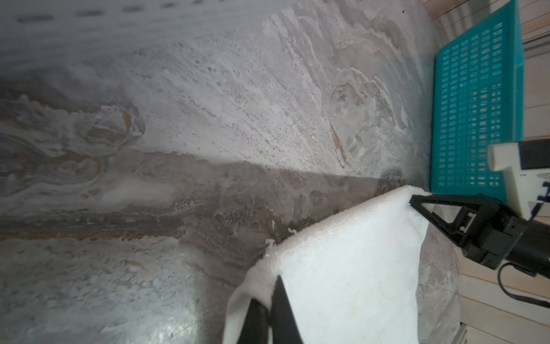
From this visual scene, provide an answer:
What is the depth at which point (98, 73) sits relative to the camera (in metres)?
0.098

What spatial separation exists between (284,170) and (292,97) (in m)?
0.062

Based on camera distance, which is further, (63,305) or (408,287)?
(408,287)

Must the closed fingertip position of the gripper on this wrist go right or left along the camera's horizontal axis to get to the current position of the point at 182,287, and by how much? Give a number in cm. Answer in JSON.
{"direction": "left", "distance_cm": 5.4}

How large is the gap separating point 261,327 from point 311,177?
139mm

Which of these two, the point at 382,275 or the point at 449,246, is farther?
the point at 449,246

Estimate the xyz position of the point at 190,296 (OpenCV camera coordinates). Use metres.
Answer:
(-0.051, 0.072, 0.125)

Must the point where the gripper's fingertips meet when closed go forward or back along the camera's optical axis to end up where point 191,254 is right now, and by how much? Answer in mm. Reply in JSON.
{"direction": "forward", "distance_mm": 31}

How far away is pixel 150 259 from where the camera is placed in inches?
4.40

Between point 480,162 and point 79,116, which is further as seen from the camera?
point 480,162

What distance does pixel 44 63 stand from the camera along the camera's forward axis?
8.7 centimetres

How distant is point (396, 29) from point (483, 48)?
6.58 inches

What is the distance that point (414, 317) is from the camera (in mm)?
338

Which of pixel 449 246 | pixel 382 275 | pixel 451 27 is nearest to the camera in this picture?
pixel 382 275

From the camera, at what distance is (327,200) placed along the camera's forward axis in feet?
0.664

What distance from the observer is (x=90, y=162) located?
3.80 inches

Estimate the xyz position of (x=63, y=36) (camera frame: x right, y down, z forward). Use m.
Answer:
(-0.097, -0.062, 0.090)

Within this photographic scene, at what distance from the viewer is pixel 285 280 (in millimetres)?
163

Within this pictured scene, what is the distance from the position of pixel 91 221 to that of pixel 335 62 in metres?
0.240

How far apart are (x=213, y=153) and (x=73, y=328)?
10.9 centimetres

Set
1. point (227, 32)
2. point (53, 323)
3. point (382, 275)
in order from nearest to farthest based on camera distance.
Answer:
point (53, 323) < point (227, 32) < point (382, 275)

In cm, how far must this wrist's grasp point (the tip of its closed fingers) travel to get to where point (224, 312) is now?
6.7

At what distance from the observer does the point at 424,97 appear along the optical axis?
365mm

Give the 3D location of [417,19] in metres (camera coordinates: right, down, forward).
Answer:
(0.262, -0.261, 0.341)

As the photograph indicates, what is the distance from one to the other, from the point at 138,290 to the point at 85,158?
7.2 centimetres

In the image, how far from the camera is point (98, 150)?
9.8 cm

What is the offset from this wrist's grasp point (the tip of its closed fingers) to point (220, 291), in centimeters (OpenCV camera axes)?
(-3.4, 2.5, 4.2)
